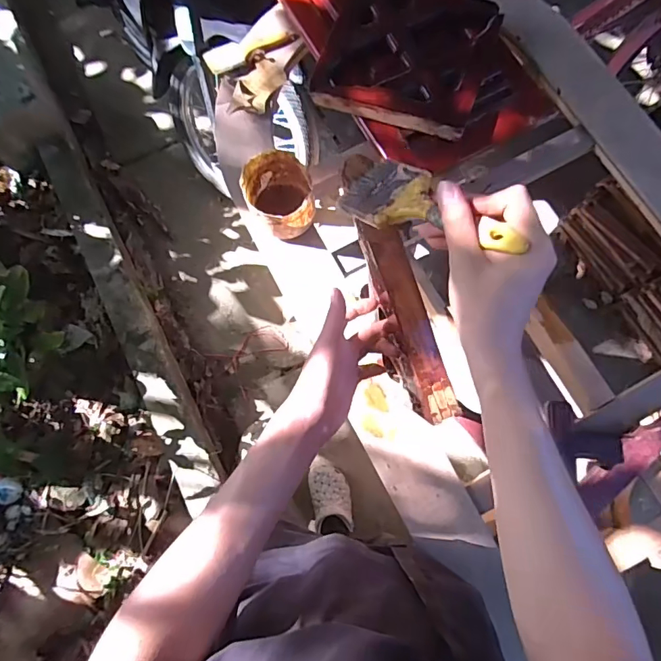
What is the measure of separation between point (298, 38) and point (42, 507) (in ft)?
4.793

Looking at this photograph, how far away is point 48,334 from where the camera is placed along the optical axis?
4.700 feet

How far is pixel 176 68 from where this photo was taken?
4.493 ft

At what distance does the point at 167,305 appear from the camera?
1608mm

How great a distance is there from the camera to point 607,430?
29.60 inches

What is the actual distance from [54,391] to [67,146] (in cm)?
83.3

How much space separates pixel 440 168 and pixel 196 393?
1.074 metres

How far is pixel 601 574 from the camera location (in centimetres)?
35.2

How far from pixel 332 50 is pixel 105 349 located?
117.4cm

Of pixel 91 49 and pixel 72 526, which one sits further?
pixel 91 49

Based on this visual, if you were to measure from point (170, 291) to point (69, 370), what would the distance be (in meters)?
0.416

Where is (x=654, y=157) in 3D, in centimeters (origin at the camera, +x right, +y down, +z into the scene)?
(60.5, -32.4, 86.5)

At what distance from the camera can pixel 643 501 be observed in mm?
757

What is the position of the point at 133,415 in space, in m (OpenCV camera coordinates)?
(-0.643, 0.277, 1.510)

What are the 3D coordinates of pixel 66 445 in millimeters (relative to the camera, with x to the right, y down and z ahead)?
(-843, 366, 1478)

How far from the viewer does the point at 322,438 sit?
1.521 feet

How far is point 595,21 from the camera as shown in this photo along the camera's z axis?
1400 mm

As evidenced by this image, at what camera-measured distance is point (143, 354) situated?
146.6 cm

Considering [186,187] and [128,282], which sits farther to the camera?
[186,187]

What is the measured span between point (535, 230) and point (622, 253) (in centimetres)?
140.0

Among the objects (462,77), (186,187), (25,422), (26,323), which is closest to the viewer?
(462,77)

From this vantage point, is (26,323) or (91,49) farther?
(91,49)

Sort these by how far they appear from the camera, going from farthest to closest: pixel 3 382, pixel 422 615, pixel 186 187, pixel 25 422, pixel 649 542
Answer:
pixel 186 187, pixel 25 422, pixel 3 382, pixel 649 542, pixel 422 615
